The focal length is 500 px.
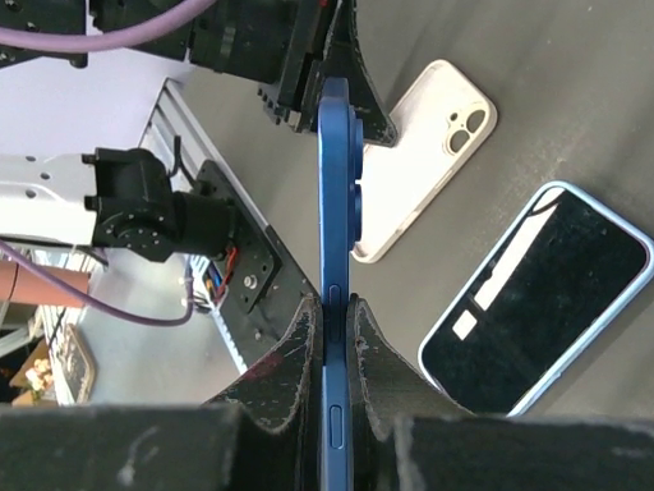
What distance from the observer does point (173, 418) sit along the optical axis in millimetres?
34

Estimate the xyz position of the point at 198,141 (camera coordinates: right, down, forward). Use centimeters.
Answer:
(-16.0, -13.0, 63.2)

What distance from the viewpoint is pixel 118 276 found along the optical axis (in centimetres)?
77.3

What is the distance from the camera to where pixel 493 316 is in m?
0.30

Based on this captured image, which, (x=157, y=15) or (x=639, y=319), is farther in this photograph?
(x=157, y=15)

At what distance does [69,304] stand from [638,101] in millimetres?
861

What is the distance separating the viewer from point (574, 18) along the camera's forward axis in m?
0.29

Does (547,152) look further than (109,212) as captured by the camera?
No

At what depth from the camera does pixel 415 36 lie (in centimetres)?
38.4

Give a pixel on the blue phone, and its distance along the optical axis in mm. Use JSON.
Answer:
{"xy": [335, 223], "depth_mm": 122}

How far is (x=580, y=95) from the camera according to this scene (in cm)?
28.3

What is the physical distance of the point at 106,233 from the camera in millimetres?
433

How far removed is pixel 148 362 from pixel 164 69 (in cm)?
40.7

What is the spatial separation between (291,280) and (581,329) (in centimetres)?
26.4

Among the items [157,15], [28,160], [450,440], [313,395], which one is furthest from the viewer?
[28,160]

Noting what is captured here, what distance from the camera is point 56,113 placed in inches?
27.05

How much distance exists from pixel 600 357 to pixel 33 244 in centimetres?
46.8

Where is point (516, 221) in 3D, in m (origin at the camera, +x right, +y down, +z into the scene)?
(0.113, -0.014, 0.291)
